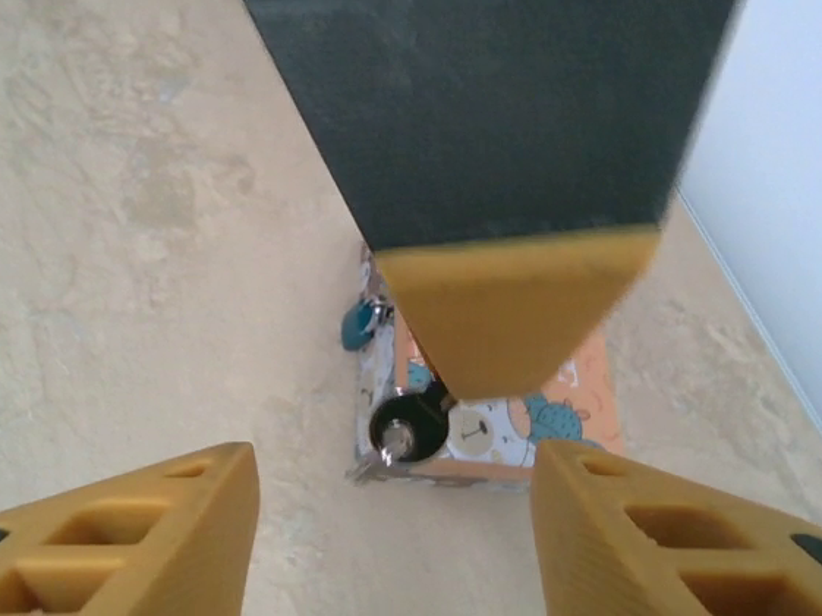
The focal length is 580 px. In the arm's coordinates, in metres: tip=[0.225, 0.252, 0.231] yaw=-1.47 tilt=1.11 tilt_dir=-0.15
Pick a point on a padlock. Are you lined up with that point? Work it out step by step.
Padlock: at (359, 324)
Where the gripper would land if lowered vertically: (176, 574)
Offset right in the image ≈ 0.071 m
Offset up in the image ≈ 0.129 m
Image right, in the arm's axes = (cos(yaw), sin(yaw)) = (cos(-1.47), sin(-1.47)) = (0.101, -0.995)
Image up, in the arm's axes = (-sin(yaw), cos(yaw)) = (0.995, 0.101)
Move = offset right × image right + offset up × image up = 0.071 × (0.101, -0.995) + 0.129 × (0.995, 0.101) = (0.136, -0.058) m
New position = tip + move = (0.225, 0.252) + (0.136, -0.058) = (0.361, 0.194) m
Distance to move = √(0.136² + (-0.058)²) = 0.148 m
Lined up (within 0.02 m)? 0.148 ≥ 0.02, so no
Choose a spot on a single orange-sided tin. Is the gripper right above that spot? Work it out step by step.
Single orange-sided tin: at (572, 407)
Where the gripper would land if lowered vertically: (176, 574)
Offset right in the image ≈ 0.175 m
Offset up in the image ≈ 0.082 m
Image right, in the arm's axes = (cos(yaw), sin(yaw)) = (cos(-1.47), sin(-1.47)) = (0.101, -0.995)
Image up, in the arm's axes = (-sin(yaw), cos(yaw)) = (0.995, 0.101)
Move = offset right × image right + offset up × image up = 0.175 × (0.101, -0.995) + 0.082 × (0.995, 0.101) = (0.099, -0.166) m
New position = tip + move = (0.225, 0.252) + (0.099, -0.166) = (0.324, 0.086) m
Distance to move = √(0.099² + (-0.166)²) = 0.193 m
Lined up (within 0.02 m)? 0.193 ≥ 0.02, so no
